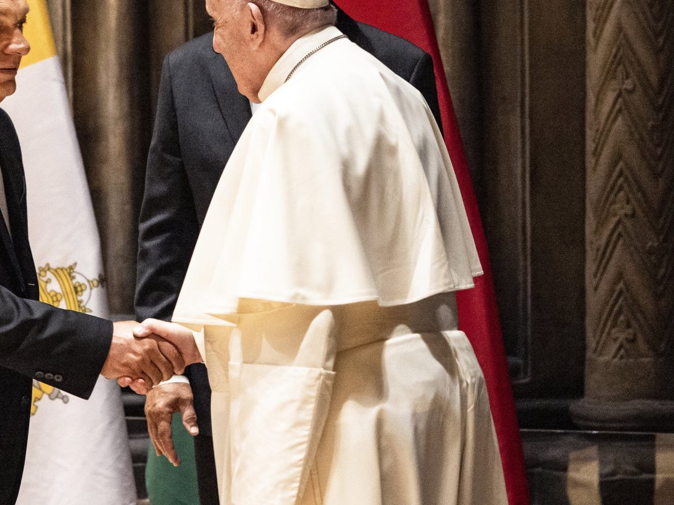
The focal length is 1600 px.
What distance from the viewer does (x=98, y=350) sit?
251 cm

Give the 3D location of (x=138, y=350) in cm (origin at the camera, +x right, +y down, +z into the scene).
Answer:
(-32, 16, 257)

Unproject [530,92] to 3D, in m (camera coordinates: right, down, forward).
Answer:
(0.52, -0.43, 4.28)

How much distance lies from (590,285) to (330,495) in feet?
7.02

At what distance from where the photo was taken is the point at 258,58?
227cm

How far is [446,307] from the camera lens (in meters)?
2.34

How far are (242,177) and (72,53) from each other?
246 cm

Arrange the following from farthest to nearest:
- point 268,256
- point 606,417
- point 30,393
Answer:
1. point 606,417
2. point 30,393
3. point 268,256

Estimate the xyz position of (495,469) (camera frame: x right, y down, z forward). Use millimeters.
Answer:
(229, 314, 2342)

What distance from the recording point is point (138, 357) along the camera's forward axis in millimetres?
2569

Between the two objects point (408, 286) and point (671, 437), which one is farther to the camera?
point (671, 437)

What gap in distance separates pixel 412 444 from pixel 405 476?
43 millimetres

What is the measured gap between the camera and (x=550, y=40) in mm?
4290

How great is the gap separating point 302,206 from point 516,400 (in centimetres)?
233

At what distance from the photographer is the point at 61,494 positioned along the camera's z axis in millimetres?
3456

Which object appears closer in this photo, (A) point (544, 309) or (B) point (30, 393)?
(B) point (30, 393)

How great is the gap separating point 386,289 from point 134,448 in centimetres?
231

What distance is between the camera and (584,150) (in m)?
4.31

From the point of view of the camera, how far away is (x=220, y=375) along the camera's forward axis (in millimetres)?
2298

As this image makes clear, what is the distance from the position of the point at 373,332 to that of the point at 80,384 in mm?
545

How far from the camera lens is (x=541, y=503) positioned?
3456 mm

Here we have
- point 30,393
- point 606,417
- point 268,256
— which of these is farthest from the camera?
point 606,417

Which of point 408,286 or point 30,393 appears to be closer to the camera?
point 408,286
